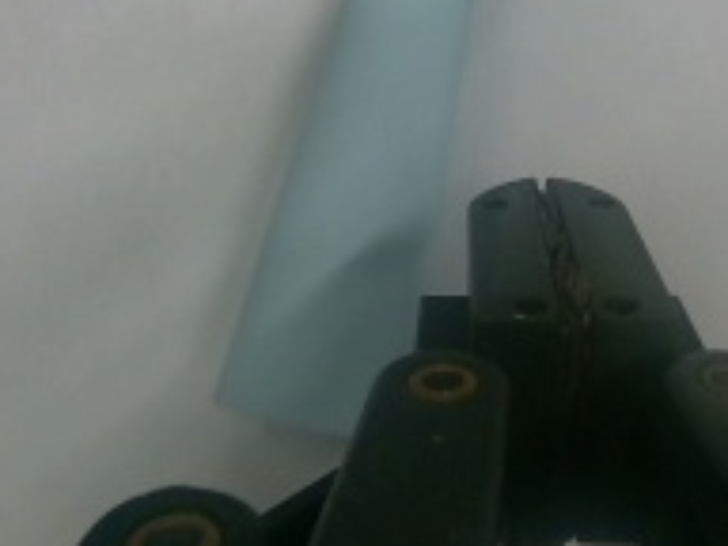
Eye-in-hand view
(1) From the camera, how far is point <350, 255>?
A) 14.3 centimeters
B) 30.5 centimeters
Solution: A
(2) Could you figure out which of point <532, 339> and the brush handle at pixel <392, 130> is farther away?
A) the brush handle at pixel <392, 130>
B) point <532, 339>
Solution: A
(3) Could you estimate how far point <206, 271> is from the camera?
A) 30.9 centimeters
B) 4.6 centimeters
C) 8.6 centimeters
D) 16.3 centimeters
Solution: D
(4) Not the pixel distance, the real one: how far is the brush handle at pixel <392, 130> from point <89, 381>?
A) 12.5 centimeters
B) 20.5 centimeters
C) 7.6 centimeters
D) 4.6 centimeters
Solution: C
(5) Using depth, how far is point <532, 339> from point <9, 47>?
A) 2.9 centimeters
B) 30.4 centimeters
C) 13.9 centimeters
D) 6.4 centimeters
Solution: C
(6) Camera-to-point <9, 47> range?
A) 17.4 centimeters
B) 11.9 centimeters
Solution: A
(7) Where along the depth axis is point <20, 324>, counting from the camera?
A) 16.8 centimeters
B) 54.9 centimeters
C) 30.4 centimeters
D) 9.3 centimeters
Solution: A
